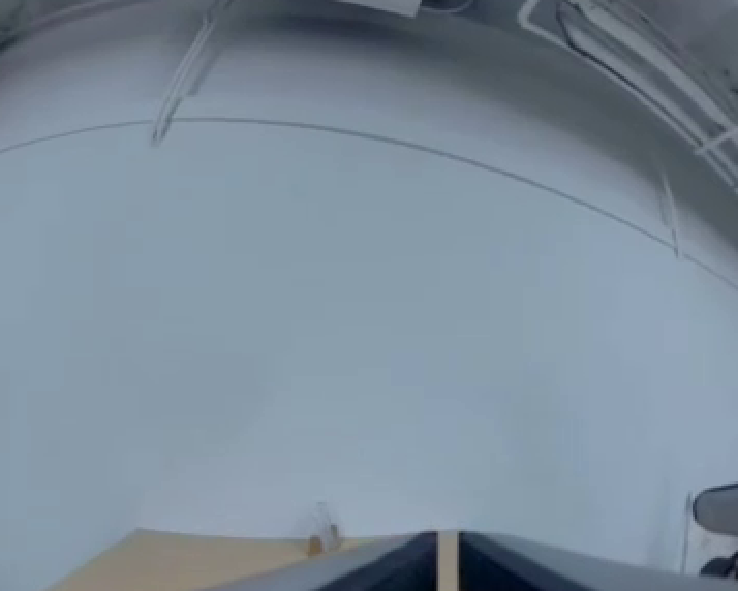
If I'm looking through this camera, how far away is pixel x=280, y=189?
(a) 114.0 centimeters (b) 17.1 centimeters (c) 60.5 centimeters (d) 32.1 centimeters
a
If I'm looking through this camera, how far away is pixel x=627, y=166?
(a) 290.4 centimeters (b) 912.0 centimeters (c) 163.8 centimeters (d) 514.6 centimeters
c
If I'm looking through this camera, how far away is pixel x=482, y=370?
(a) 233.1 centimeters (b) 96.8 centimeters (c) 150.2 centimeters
b
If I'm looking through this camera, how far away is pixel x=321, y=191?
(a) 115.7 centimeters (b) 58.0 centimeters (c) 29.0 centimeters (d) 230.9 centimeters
a
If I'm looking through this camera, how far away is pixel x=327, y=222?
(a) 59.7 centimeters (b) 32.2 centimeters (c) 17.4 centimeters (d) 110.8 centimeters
d
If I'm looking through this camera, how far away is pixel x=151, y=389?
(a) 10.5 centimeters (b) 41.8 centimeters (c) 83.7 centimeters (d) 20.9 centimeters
c
